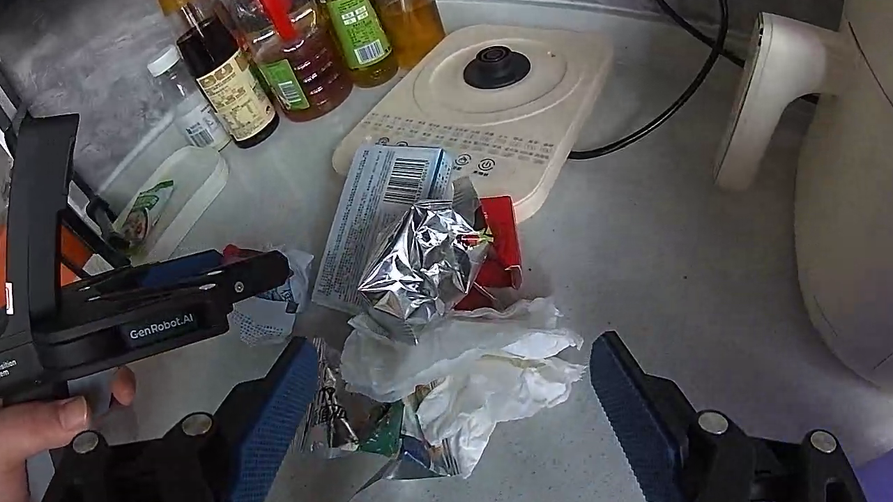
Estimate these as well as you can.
> With y pointing up, when moving the mouse from the barcode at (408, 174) to the silver foil wrapper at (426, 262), is the vertical offset negative or positive?
negative
> If a printer prints this photo starting from its bottom edge, which of the barcode or the silver foil wrapper gets printed first?
the silver foil wrapper
